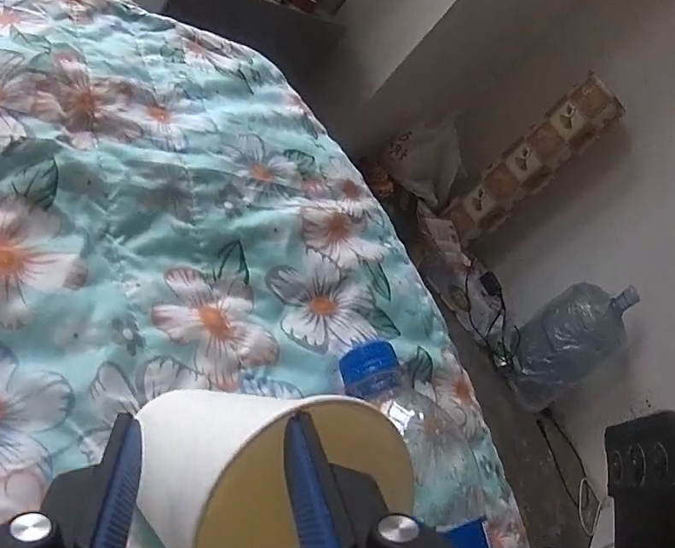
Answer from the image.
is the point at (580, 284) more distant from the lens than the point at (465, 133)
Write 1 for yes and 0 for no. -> 0
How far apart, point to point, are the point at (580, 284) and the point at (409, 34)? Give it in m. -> Looks like 0.88 m.
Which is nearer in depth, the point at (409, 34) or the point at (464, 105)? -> Pretty sure it's the point at (409, 34).
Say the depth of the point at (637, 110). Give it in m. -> Maybe 1.47 m.
